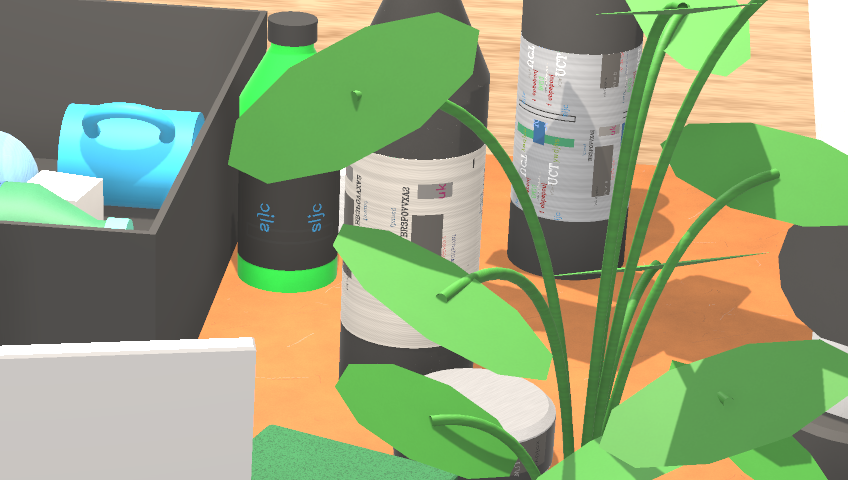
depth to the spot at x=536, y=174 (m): 1.4
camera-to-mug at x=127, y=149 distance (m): 1.4
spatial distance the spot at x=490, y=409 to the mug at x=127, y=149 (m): 0.4
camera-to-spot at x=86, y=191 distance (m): 1.4
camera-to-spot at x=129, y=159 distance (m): 1.4
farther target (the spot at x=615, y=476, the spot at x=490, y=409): spot at x=490, y=409
